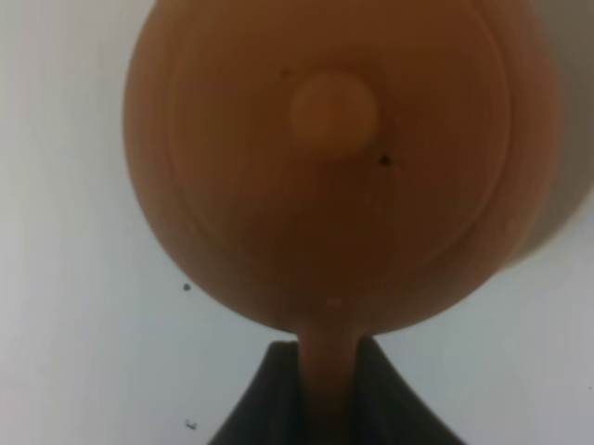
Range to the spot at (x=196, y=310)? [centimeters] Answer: about 19.3 centimeters
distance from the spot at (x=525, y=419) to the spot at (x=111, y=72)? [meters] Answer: about 0.167 meters
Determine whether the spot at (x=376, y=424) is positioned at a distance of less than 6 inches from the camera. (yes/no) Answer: yes
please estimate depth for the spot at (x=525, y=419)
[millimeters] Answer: about 178 millimeters
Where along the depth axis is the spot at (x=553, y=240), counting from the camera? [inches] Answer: about 6.3 inches
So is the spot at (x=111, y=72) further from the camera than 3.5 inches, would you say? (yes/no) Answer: yes
